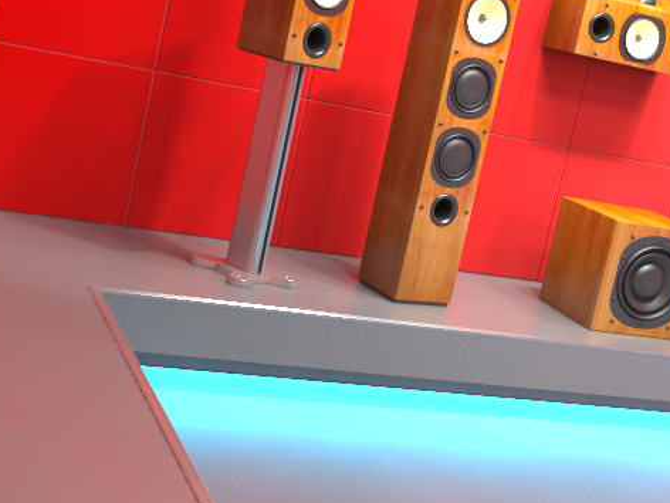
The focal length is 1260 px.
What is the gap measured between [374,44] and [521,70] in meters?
0.56

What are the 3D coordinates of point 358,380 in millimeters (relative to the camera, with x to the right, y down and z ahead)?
(71, 378, 3742)

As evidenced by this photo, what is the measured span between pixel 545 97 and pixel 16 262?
6.45 feet

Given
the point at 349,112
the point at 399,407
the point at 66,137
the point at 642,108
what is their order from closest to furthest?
the point at 399,407 → the point at 66,137 → the point at 349,112 → the point at 642,108

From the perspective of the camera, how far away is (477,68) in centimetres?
366

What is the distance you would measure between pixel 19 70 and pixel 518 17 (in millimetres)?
1656

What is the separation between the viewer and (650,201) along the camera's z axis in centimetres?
462

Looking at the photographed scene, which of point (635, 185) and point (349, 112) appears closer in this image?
point (349, 112)

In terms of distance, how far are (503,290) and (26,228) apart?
158 cm

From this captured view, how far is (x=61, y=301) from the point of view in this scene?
9.99 feet

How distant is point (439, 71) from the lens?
3.64 m

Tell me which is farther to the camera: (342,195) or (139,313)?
(342,195)

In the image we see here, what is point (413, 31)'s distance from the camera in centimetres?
377

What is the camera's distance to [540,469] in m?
3.33

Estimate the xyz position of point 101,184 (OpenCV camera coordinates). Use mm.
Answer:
(-721, -211, 3949)

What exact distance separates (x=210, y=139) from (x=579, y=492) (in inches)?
63.8

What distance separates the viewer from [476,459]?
331 cm

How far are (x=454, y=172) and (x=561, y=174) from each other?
88cm

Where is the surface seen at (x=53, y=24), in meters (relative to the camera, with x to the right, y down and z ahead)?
(-0.84, -0.68, 3.78)

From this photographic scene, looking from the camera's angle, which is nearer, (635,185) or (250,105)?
(250,105)

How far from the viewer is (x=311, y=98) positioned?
4.09 meters

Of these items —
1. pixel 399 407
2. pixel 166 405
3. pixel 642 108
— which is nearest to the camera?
pixel 166 405

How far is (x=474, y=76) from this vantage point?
3650 mm
